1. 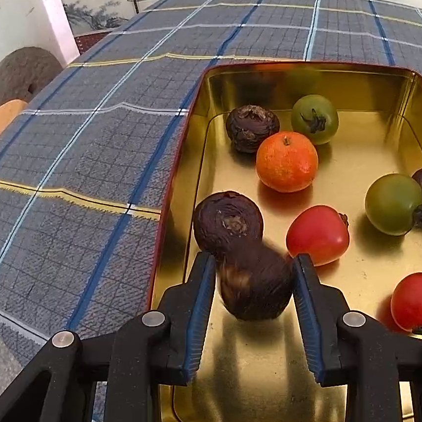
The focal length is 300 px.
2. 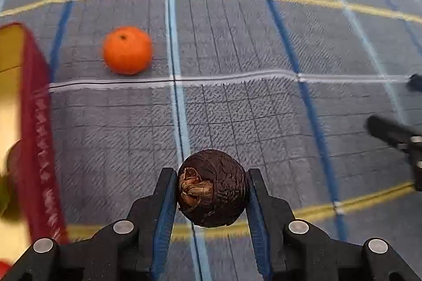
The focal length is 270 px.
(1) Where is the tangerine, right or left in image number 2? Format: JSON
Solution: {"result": "left"}
